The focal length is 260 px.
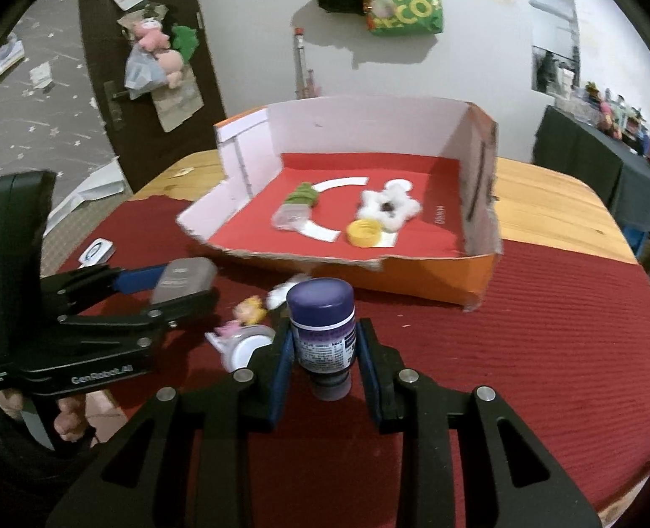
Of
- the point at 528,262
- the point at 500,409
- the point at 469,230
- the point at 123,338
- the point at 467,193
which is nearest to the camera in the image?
the point at 500,409

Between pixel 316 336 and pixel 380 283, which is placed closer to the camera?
pixel 316 336

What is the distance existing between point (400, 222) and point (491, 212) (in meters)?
0.087

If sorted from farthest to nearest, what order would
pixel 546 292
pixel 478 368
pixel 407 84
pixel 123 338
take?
pixel 407 84 > pixel 546 292 > pixel 478 368 > pixel 123 338

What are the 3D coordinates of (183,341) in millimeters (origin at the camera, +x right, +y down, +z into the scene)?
(-118, 65, 186)

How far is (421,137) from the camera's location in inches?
10.98

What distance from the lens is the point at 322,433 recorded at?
0.419ft

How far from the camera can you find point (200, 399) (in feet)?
0.226

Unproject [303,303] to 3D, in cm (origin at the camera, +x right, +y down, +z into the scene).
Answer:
(-0.8, 1.5, 9.8)

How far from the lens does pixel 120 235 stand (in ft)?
1.149

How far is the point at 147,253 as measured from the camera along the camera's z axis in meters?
0.290

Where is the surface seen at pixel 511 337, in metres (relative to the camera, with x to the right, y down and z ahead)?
(0.133, 0.053, 0.146)

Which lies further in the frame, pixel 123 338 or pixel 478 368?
pixel 478 368

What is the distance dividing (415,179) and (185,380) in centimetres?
32.6

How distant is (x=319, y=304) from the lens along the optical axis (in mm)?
96

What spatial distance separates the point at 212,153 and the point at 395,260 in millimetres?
607

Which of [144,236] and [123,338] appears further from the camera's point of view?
[144,236]

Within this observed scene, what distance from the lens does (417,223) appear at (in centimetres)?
24.3

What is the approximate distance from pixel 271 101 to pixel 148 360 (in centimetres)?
155.5

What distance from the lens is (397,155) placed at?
1.008 ft

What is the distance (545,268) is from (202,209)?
0.356m

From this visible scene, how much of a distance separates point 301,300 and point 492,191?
172mm

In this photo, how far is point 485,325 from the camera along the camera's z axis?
6.24 inches
